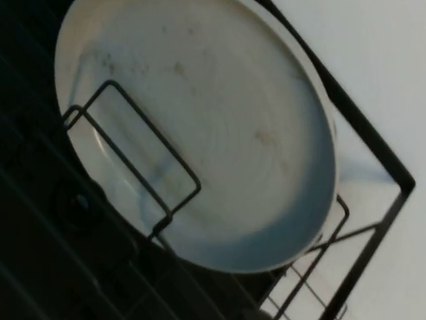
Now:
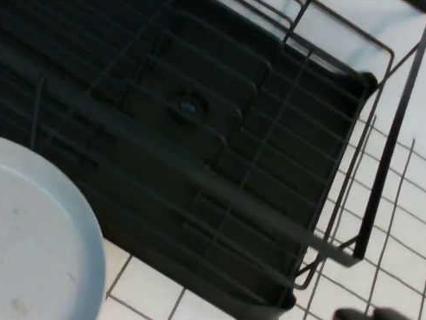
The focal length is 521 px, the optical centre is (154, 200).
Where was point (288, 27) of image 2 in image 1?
hidden
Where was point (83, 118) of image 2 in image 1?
out of view
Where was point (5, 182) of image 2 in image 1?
out of view
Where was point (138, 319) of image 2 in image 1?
out of view
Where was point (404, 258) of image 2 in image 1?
out of view
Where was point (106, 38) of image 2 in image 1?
[0, 88]
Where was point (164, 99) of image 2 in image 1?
[44, 189]
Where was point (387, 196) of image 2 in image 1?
out of view
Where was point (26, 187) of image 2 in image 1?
out of view
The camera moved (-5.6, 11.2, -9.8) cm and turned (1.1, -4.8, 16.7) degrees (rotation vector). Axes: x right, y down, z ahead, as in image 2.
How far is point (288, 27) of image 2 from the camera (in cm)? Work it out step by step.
Match in image 1: hidden, so can't triangulate
Depth ~ 57.3 cm
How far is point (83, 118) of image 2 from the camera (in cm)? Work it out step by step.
Match in image 1: out of view, so can't triangulate
Depth ~ 45.4 cm
